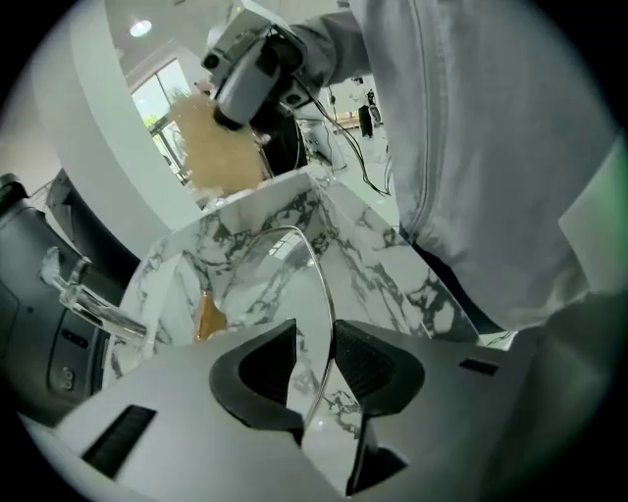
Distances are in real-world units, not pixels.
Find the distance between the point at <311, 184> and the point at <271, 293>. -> About 23.6 centimeters.
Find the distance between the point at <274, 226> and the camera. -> About 32.5 centimeters.
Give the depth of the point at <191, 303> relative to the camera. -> About 25.0 centimeters.
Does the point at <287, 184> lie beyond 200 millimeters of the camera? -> Yes.
